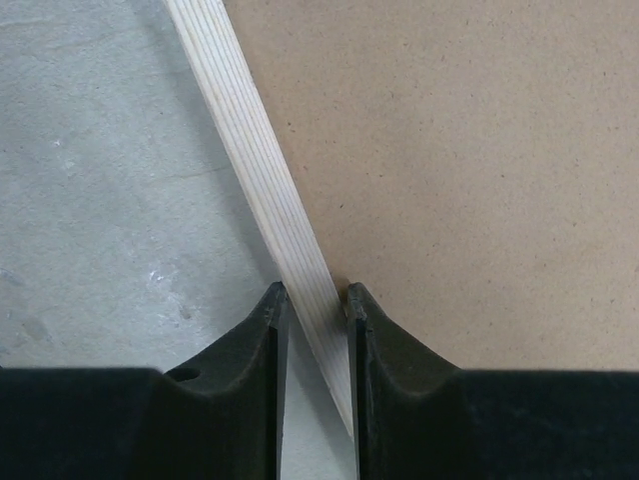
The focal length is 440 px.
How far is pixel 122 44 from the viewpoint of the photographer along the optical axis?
0.439 ft

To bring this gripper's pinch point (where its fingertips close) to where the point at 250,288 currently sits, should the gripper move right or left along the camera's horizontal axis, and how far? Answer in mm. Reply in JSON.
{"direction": "left", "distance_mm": 25}

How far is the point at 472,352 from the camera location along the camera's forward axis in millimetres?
170

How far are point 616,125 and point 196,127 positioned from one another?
15.2cm

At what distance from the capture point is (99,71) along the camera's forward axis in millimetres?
135

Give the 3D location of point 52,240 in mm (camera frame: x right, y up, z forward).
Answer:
(-89, 0, 143)

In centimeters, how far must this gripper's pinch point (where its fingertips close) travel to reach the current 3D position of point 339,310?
1.0

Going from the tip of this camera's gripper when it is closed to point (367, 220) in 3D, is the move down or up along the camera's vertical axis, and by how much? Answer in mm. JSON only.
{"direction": "up", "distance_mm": 25}

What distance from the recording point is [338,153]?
148 mm

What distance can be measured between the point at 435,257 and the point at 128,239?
109mm

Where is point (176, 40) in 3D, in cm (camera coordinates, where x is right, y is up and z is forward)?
(-4.5, 6.2, 13.6)

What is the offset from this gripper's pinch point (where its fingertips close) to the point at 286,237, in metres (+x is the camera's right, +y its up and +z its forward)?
(-0.011, 0.019, -0.007)

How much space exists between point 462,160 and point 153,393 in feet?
0.460

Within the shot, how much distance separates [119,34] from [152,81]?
1.6 centimetres

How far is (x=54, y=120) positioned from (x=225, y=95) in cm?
5.5

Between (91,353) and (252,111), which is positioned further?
(91,353)

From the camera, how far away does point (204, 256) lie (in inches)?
6.01

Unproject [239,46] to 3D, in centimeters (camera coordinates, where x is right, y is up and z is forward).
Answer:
(-2.4, 5.8, 13.0)

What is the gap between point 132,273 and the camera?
0.150 meters

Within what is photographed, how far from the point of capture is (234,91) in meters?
0.132

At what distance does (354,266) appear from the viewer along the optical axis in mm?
156

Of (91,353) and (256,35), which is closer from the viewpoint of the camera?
(256,35)

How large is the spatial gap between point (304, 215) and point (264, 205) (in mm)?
14

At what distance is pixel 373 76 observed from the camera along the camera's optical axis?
144 millimetres
